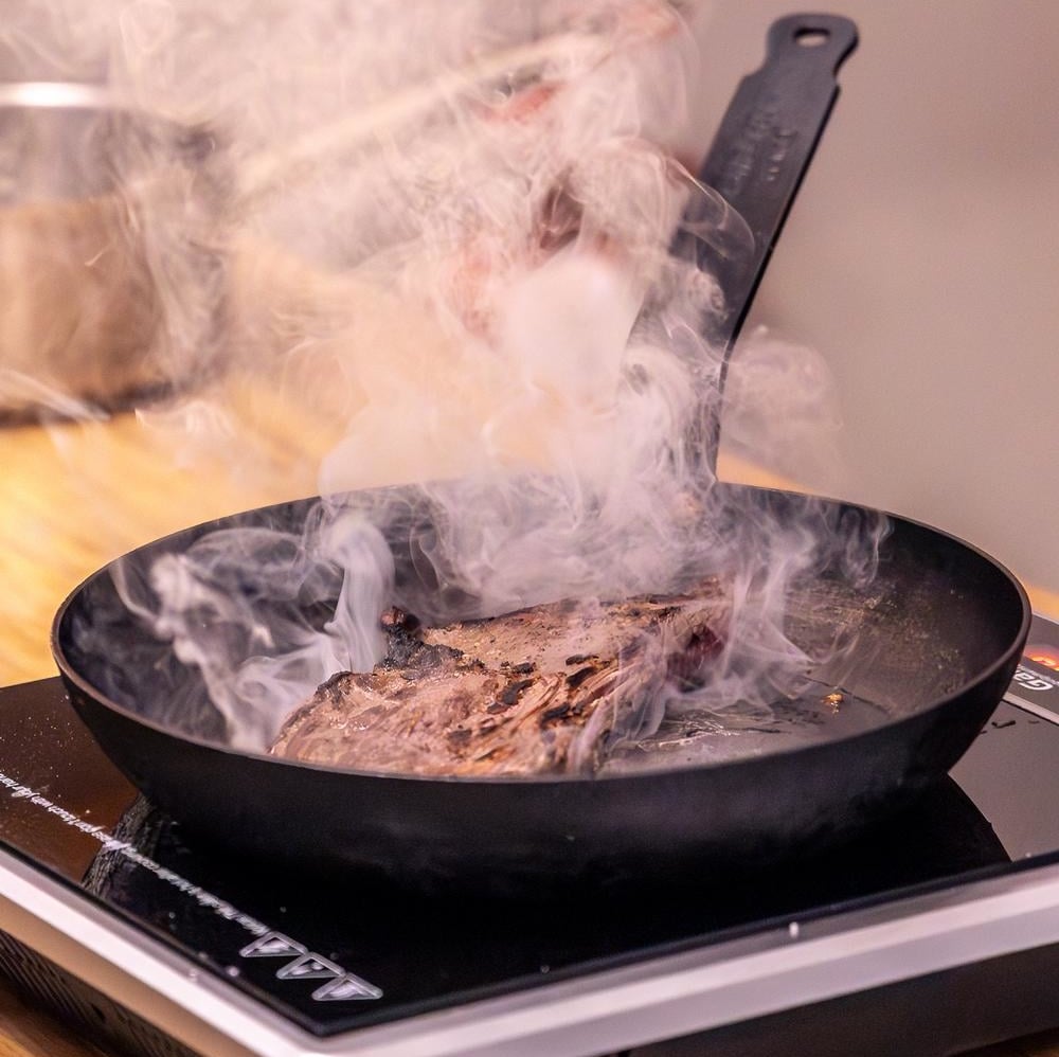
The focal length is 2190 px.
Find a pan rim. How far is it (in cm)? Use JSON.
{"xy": [538, 778], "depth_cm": 53.4}
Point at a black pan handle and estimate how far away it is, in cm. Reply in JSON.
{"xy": [767, 164], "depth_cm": 77.8}
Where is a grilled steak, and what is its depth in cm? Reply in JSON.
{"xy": [508, 690], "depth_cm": 63.6}
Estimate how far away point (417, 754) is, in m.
0.607
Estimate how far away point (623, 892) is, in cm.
56.3
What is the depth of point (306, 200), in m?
1.053
